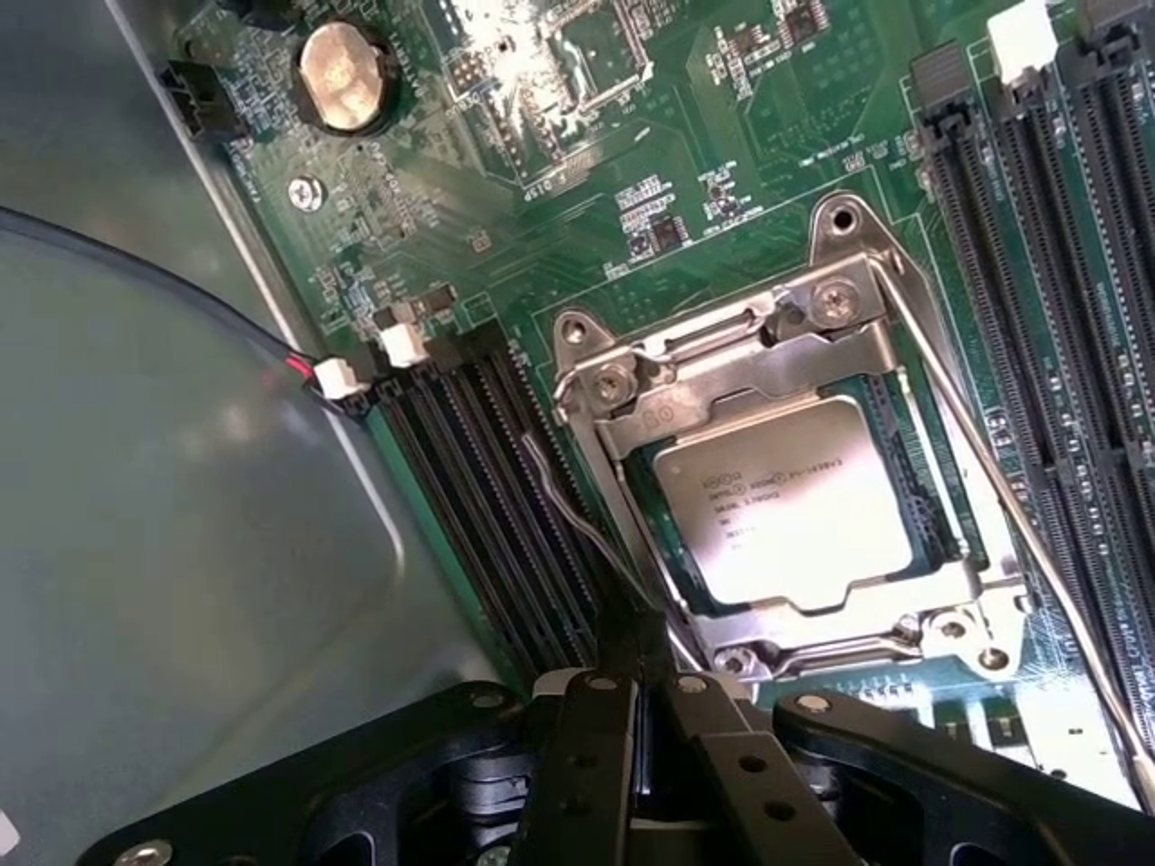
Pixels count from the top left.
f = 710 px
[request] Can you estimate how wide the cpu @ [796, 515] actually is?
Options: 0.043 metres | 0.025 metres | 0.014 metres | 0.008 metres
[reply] 0.043 metres
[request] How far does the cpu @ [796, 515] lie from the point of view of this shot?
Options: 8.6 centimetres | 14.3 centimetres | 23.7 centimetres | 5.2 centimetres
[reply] 14.3 centimetres
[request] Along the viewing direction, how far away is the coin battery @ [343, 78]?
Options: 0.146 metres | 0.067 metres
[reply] 0.146 metres
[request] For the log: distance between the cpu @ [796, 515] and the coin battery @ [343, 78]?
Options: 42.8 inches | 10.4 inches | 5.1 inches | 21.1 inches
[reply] 5.1 inches
